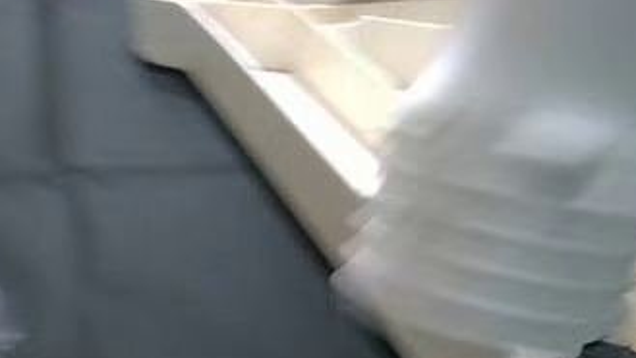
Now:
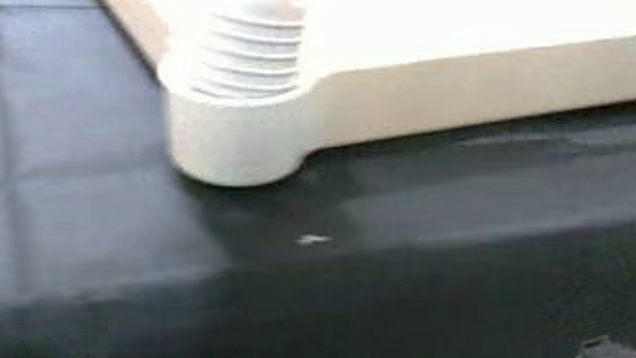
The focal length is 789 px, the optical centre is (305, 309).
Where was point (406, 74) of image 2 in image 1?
out of view
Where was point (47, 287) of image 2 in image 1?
out of view
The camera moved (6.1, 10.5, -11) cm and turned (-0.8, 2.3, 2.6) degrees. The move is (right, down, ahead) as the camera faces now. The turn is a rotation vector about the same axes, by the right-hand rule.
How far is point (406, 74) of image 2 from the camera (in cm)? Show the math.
Same point in image 1: out of view, so can't triangulate
Estimated depth ≈ 31.0 cm
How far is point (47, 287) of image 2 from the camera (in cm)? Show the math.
Same point in image 1: out of view, so can't triangulate
Estimated depth ≈ 23.4 cm
